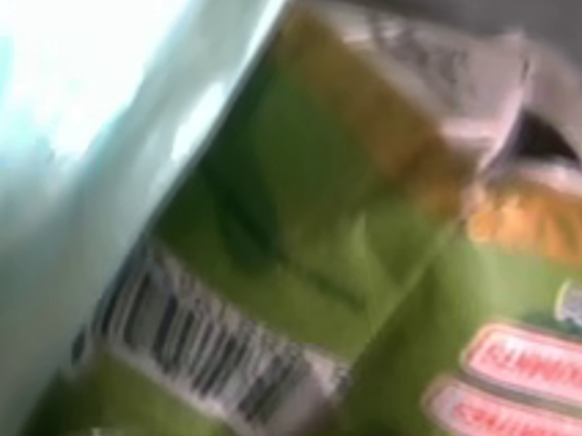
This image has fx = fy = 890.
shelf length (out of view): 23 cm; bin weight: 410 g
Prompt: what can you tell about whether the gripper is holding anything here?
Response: it's not clear, since the pale shiny shape on the left can't be made out well enough to say if it's part of a gripper or if anything is being held.

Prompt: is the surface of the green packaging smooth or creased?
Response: creased

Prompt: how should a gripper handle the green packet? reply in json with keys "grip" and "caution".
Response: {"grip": "pinch a fold of the wrapper gently", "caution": "avoid squeezing hard, as the packaging looks thin and could tear or crush"}

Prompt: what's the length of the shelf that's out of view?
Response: the shelf is 23 cm long.

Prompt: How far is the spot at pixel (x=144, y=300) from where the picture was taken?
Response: 8.1 centimetres

